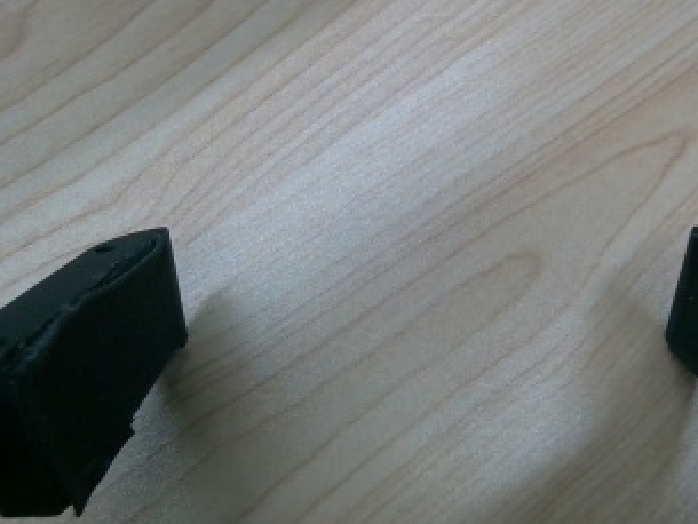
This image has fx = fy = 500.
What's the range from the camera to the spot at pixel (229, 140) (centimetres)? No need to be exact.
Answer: Depth: 11 cm.
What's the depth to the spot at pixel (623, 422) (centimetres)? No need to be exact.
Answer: I'd estimate 9 cm.
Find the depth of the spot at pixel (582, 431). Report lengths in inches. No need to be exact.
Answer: The camera is 3 in from the spot at pixel (582, 431).
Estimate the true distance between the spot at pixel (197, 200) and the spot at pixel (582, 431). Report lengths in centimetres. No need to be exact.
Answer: I get 9 cm.
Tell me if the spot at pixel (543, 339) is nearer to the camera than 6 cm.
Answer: No.
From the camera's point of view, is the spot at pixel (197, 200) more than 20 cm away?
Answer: No.
